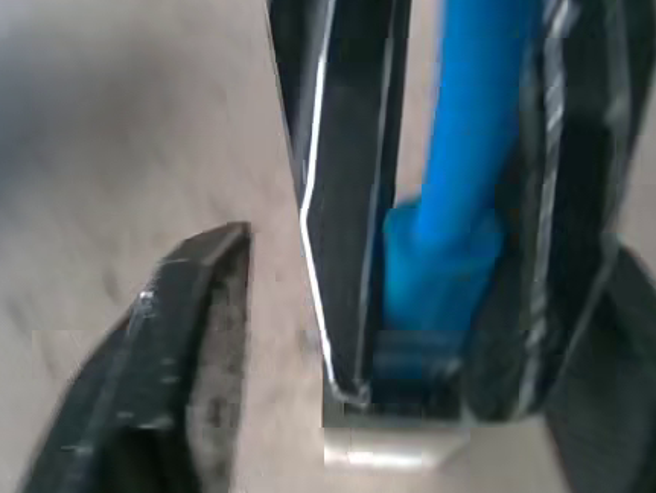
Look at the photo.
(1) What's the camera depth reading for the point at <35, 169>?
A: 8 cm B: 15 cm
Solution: B
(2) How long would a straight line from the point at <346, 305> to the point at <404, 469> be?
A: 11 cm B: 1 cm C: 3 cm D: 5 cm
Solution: D
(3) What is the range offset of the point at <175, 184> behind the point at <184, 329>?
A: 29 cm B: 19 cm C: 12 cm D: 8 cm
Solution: D
